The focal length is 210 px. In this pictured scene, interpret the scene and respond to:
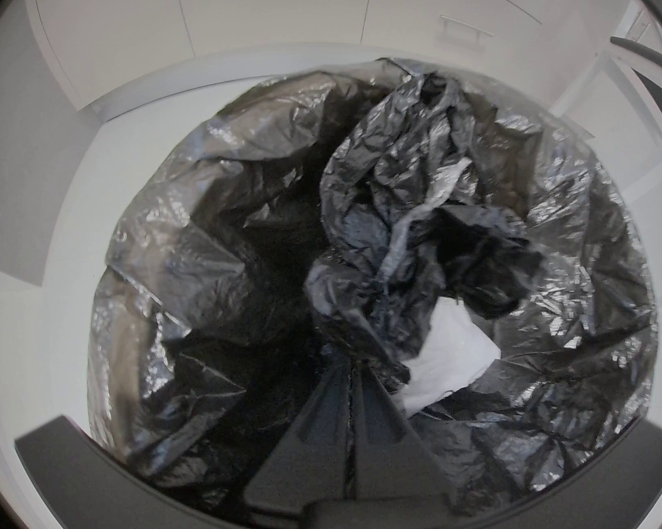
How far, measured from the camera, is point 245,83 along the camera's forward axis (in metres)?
0.353

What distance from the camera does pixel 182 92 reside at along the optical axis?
1.125ft

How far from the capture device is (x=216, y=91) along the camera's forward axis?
1.127 ft

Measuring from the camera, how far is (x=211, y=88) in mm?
347

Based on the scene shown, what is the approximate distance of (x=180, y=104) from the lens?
33.1 centimetres

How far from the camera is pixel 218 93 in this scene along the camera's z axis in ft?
1.121
